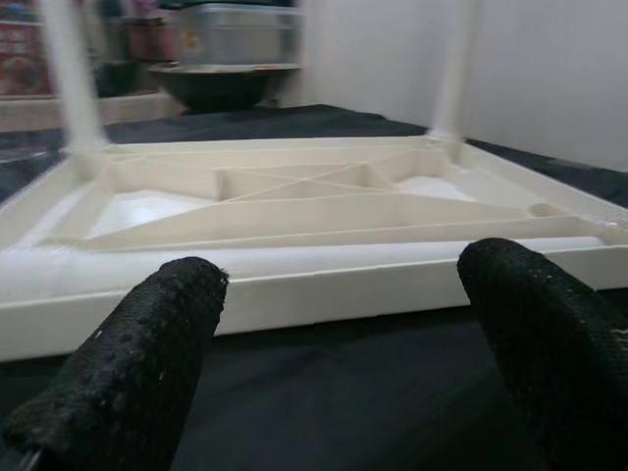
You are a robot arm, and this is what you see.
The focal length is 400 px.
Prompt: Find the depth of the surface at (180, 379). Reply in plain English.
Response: The depth is 7 cm.

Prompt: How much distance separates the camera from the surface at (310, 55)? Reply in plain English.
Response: About 103 cm from the camera.

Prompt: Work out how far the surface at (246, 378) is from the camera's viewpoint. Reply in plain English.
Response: The surface at (246, 378) sits about 19 cm away.

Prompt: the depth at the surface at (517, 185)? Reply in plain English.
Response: About 39 cm.

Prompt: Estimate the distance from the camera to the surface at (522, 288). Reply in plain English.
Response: 8 cm, roughly.

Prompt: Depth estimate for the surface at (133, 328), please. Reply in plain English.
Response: About 6 cm from the camera.

